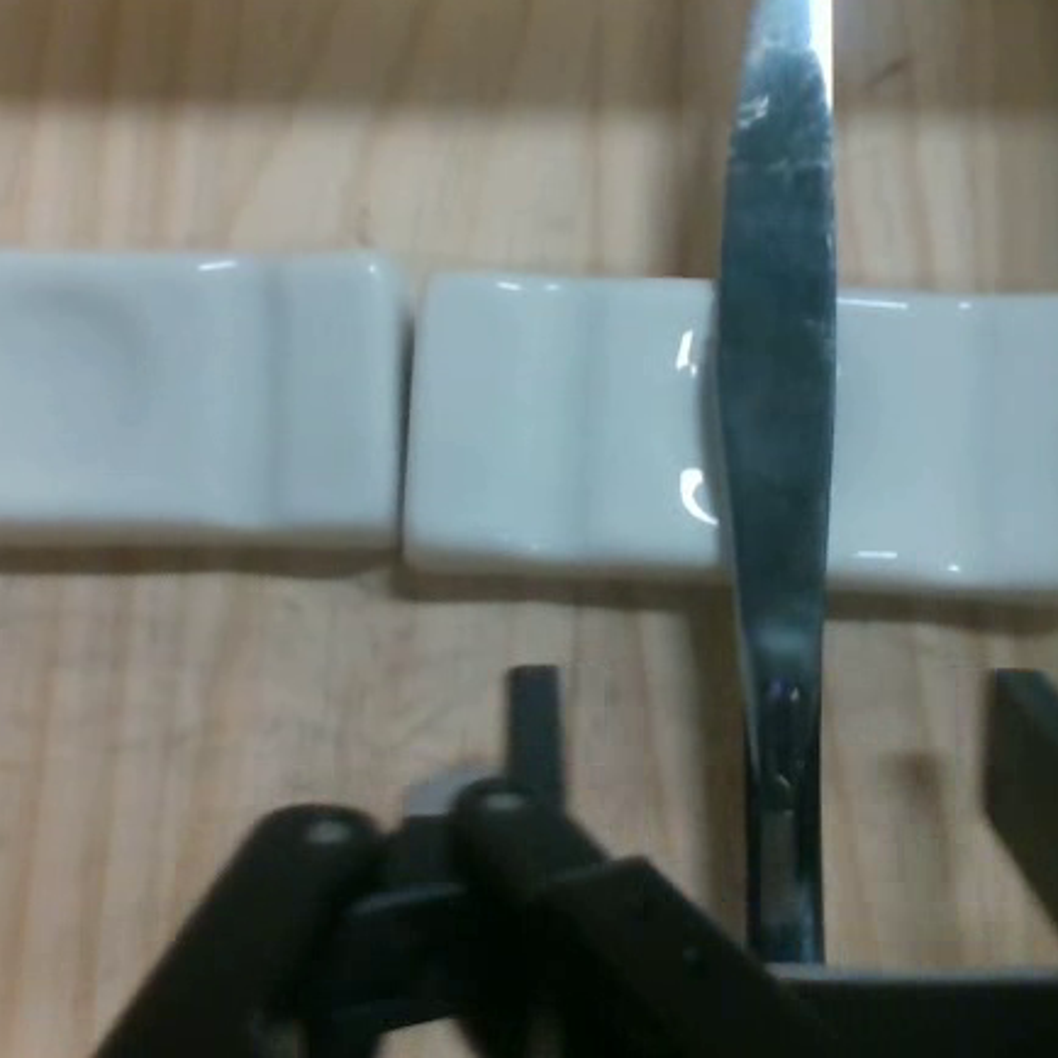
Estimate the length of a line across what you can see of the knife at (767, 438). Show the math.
True size ≈ 1.7 cm
Edge pixels: (720, 438), (832, 438)
Size in the image = 832 − 720 = 112 px
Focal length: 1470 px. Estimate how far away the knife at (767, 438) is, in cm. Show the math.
Distance from the camera = focal length × true size / size in the image = 1470 × 1.7 / 112 = 22.3 cm
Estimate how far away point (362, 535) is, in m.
0.229
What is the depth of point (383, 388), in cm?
22.9
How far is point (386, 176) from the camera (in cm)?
26.0
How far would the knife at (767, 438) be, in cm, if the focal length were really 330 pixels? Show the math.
Distance from the camera = focal length × true size / size in the image = 330 × 1.7 / 112 = 5.0 cm
